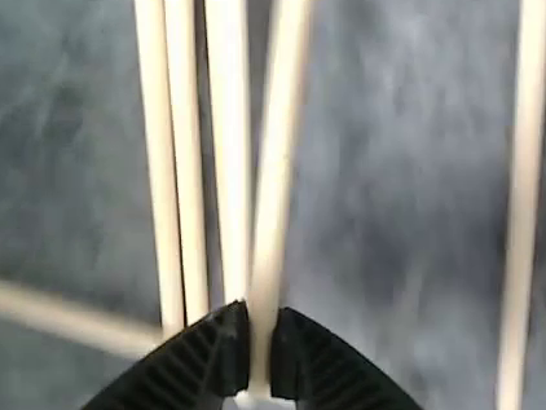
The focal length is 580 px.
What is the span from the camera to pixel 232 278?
15.1cm

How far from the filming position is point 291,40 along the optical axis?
0.416 feet

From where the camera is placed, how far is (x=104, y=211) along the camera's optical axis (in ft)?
0.480

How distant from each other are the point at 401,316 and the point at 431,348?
1.4cm

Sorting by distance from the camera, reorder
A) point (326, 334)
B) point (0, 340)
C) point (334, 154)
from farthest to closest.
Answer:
point (0, 340) > point (334, 154) > point (326, 334)

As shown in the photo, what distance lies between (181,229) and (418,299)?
0.209 feet

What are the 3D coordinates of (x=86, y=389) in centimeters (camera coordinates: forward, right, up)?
(16.8, -5.3, -5.3)

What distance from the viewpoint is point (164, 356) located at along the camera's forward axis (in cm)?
10.9

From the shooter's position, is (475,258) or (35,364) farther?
(35,364)

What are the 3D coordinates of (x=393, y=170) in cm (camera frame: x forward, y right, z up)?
(13.8, 2.9, 0.8)

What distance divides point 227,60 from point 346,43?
26mm

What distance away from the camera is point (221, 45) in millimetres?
128

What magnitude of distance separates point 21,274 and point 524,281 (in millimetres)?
130

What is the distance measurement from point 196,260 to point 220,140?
31 millimetres

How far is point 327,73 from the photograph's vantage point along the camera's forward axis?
13.0cm

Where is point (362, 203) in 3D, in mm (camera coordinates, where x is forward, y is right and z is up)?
(141, 22, 0)

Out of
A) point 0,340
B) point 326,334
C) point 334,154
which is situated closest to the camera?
point 326,334

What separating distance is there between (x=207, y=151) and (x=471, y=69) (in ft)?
0.205

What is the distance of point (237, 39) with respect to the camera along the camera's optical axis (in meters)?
0.128

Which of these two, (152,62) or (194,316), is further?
(194,316)

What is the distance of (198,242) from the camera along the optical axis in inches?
5.72

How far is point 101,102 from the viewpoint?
13.6 centimetres
